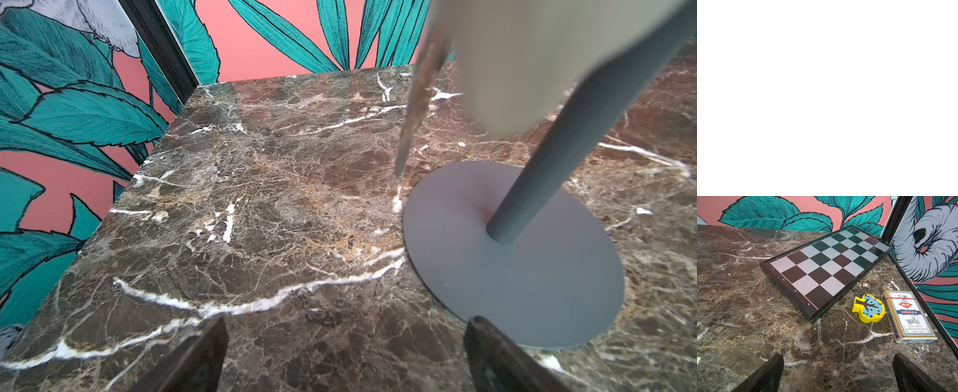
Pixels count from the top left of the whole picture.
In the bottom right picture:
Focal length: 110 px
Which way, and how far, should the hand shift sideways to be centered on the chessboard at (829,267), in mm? Probably 16 millimeters to the left.
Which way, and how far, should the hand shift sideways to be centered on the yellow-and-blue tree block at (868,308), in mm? Probably 55 millimeters to the right.
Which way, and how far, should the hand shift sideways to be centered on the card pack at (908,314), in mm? Probably 125 millimeters to the right.
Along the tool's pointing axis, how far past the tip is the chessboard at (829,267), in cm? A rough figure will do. 15 centimeters.
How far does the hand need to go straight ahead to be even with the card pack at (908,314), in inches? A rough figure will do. 4 inches in the pointing direction.
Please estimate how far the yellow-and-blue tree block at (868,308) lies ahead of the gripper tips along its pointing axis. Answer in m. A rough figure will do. Roughly 0.10 meters ahead of the tips.
